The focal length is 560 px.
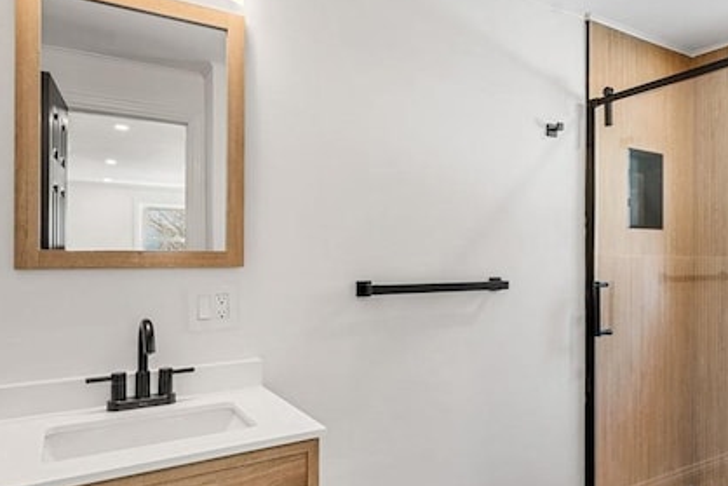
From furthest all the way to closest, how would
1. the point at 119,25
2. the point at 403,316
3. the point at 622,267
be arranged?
1. the point at 622,267
2. the point at 403,316
3. the point at 119,25

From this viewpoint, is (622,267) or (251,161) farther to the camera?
(622,267)

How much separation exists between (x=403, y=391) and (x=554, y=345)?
0.80 metres

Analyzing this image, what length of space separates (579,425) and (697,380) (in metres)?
0.56

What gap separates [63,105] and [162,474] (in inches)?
39.1

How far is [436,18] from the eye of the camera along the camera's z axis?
215 centimetres

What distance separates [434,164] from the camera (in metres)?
2.12

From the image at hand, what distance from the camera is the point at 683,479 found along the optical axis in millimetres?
2283

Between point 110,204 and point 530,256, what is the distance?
157 centimetres

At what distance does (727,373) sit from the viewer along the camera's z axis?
2.18 m

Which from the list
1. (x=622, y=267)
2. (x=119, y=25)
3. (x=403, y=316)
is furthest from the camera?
(x=622, y=267)

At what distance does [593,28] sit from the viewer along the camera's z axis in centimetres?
253

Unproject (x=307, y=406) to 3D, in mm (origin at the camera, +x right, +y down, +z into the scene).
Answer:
(-177, 533, 1854)

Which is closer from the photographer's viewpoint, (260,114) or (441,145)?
(260,114)

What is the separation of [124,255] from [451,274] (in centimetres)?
111

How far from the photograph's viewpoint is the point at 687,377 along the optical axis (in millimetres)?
2340

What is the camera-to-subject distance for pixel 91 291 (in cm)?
162

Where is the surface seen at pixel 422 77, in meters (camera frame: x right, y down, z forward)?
(0.22, -0.61, 2.11)

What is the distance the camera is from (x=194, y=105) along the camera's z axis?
1748 mm

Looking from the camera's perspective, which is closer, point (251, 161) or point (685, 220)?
point (251, 161)

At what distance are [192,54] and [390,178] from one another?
0.73 metres

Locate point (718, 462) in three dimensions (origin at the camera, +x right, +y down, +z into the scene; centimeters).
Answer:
(149, 93, 217)

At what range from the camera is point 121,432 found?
5.02 ft
